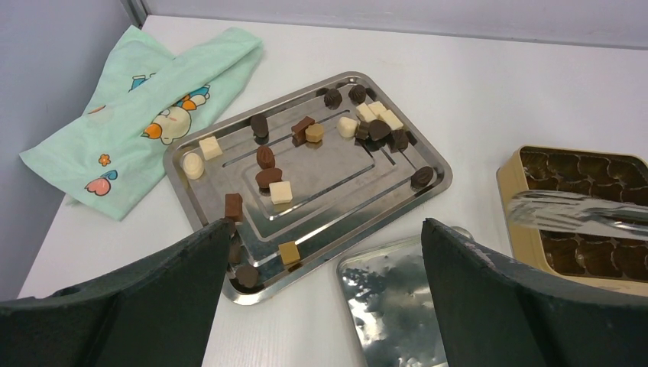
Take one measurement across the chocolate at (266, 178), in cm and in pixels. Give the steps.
Real size ≈ 3.5 cm
Edge pixels: (257, 183), (281, 170)
Size in pixels = sqrt((281 - 257)^2 + (183 - 170)^2) = 27 px
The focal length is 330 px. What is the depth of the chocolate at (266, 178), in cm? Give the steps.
Depth = focal length * real size / size in pixels = 330 * 3.5 / 27 = 42.8 cm
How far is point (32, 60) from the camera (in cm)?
41.6
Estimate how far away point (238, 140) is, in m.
0.485
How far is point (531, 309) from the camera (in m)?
0.068
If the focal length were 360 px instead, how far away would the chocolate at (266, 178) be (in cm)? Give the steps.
Depth = focal length * real size / size in pixels = 360 * 3.5 / 27 = 46.7 cm
